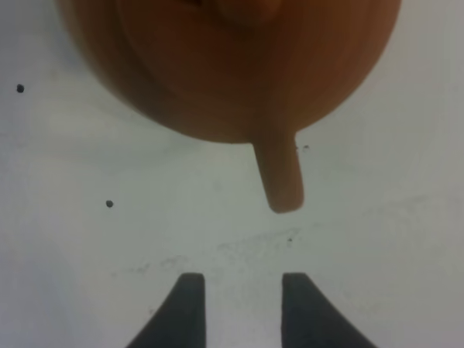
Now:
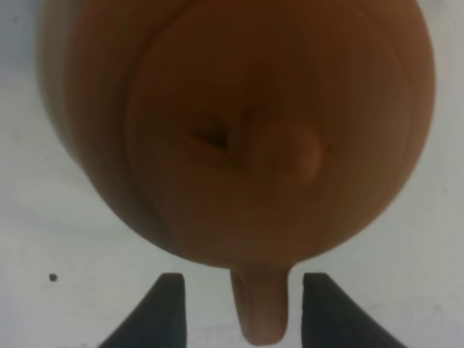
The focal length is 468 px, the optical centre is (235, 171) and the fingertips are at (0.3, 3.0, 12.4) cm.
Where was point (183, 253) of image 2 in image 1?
[197, 131]
